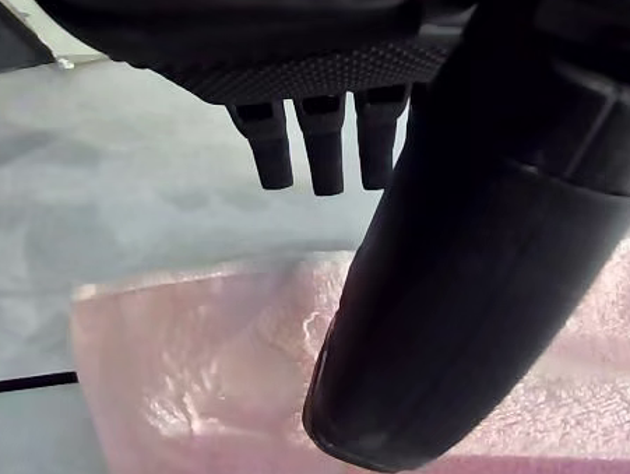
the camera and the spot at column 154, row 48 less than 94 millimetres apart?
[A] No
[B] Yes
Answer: B
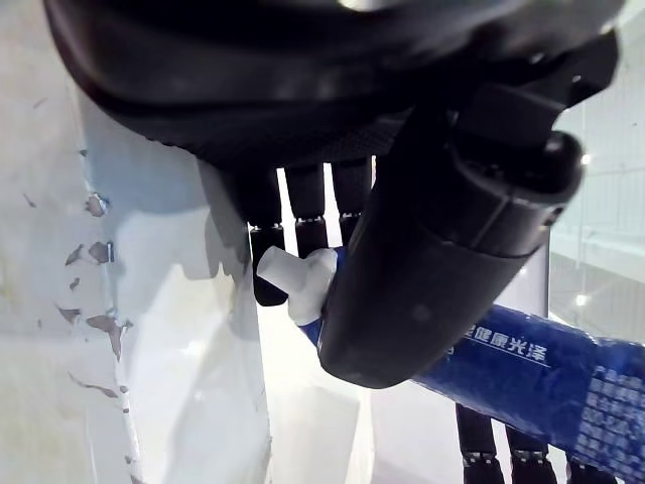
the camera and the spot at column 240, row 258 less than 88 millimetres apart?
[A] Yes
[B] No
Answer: B
